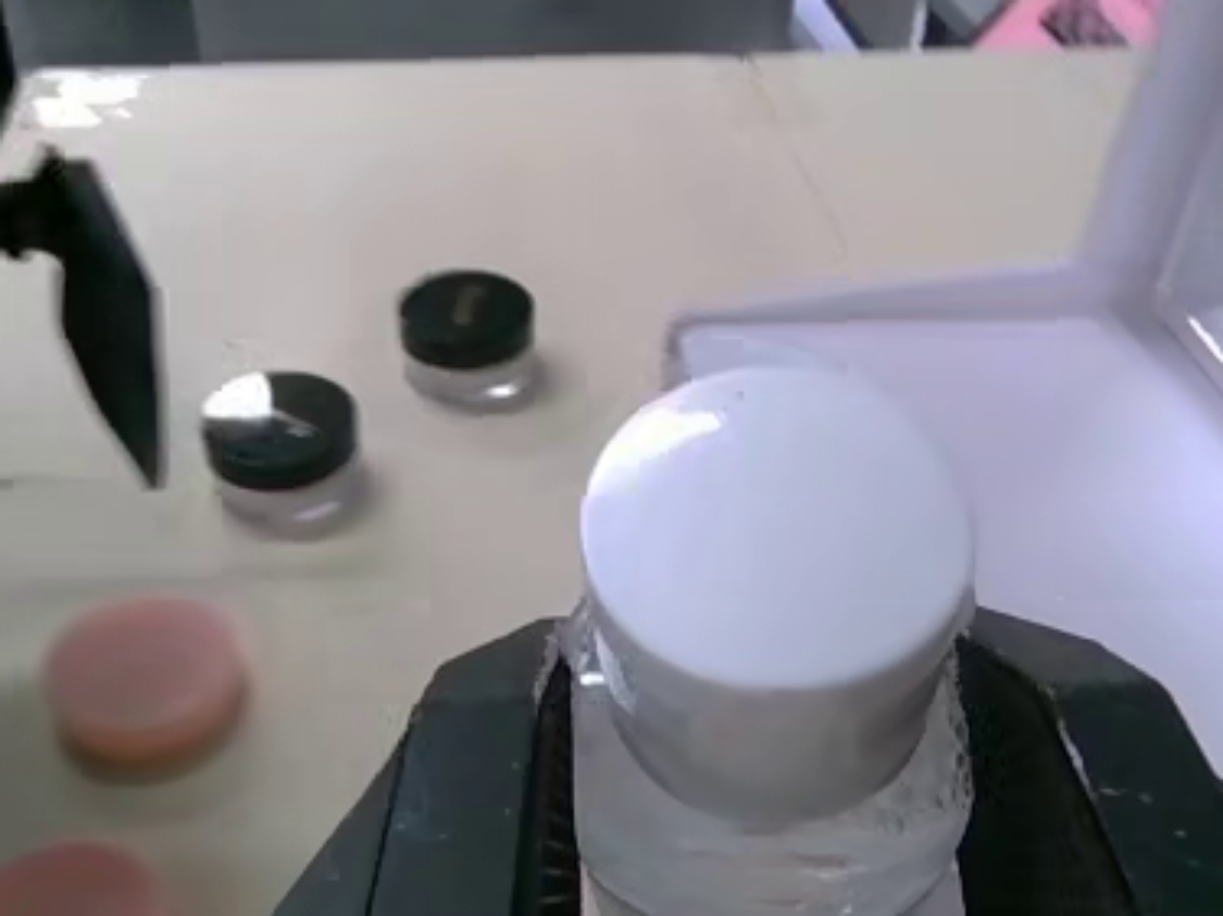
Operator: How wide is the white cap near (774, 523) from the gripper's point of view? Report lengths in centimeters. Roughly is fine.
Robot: Best guess: 2 centimeters.
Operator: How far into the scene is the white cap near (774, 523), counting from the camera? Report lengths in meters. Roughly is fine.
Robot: Looks like 0.07 meters.
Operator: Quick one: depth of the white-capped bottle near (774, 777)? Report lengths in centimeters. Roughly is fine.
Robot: 8 centimeters, roughly.
